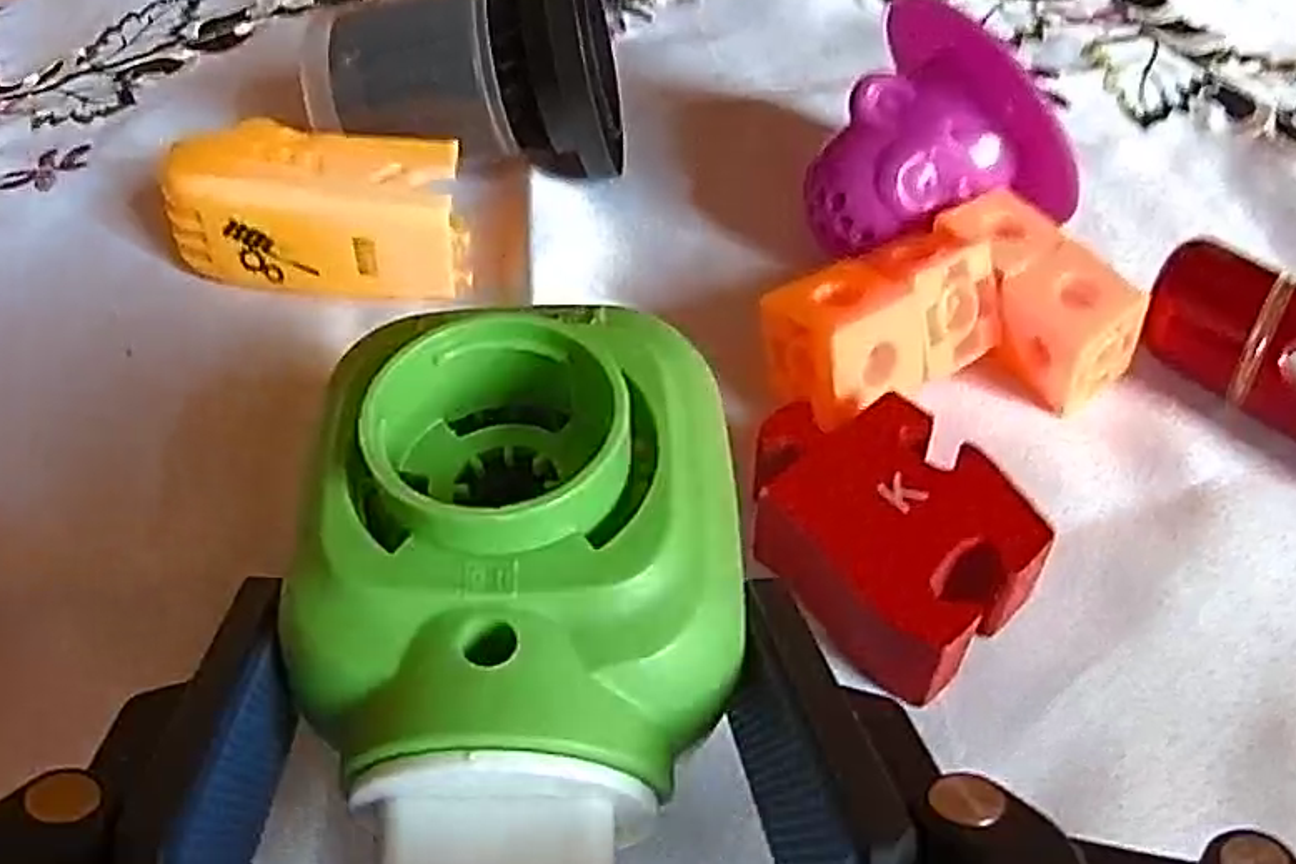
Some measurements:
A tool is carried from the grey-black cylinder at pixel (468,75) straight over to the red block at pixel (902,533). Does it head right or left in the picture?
right
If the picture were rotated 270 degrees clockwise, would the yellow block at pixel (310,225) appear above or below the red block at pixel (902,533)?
below
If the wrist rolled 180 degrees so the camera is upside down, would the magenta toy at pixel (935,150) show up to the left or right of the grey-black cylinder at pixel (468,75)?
left
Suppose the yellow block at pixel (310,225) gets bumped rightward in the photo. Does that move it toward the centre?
yes
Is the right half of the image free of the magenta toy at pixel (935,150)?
no
